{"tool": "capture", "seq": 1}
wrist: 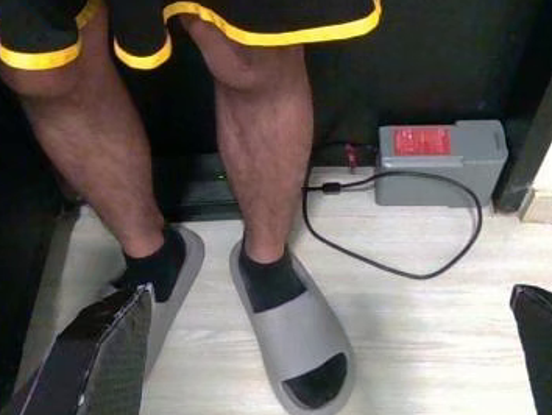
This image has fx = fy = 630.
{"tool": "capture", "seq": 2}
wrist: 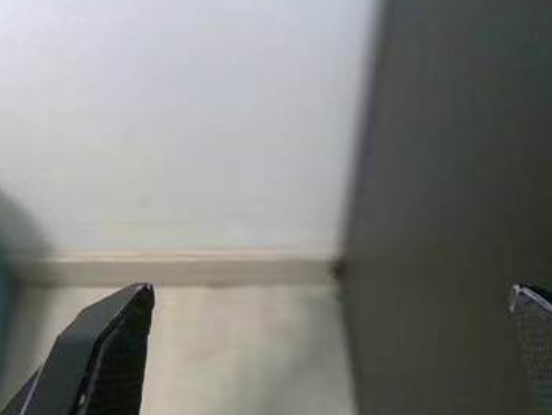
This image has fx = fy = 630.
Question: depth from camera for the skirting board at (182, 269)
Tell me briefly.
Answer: That's 88.7 centimetres.

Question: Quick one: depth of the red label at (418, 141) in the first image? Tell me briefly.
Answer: 88.8 centimetres.

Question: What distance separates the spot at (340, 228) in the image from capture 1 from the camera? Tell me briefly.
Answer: The spot at (340, 228) in the image from capture 1 sits about 95.4 centimetres away.

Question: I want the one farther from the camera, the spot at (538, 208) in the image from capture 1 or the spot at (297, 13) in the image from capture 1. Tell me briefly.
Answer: The spot at (538, 208) in the image from capture 1 is the farther one.

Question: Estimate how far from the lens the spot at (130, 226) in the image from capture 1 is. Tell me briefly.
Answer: Estimated at 78.2 centimetres.

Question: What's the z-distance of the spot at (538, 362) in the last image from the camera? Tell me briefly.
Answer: That's 10.2 centimetres.

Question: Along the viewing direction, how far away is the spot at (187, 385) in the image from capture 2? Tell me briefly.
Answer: I'd estimate 83.9 centimetres.

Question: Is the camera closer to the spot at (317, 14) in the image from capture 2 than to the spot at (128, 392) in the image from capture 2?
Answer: no

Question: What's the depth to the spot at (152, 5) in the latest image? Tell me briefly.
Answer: 56.4 centimetres.

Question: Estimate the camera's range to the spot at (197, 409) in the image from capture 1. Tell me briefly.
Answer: 81.8 centimetres or so.

